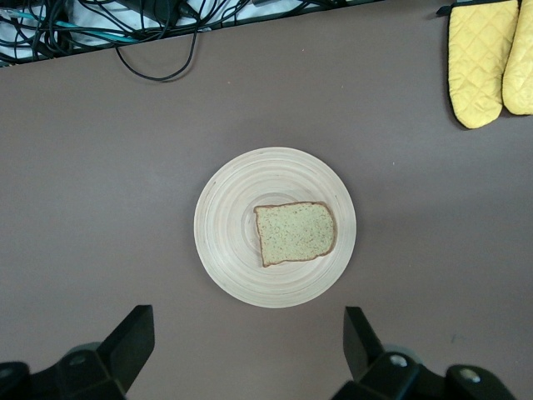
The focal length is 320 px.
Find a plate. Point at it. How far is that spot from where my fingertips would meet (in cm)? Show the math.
Where the fingertips would meet: at (248, 325), depth ≈ 16.4 cm
Plate: at (271, 175), depth ≈ 61.4 cm
Forward = object depth − fingertip depth = 61.4 − 16.4 = 45.0 cm
Right of the fingertips ≈ 1.4 cm
Down from the fingertips ≈ -11.6 cm
Distance = √(forward² + right² + down²) = √(45.0² + 1.4² + (-11.6)²) = 46.5 cm
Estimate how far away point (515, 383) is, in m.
0.659
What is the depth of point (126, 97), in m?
0.623
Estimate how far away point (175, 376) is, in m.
0.655
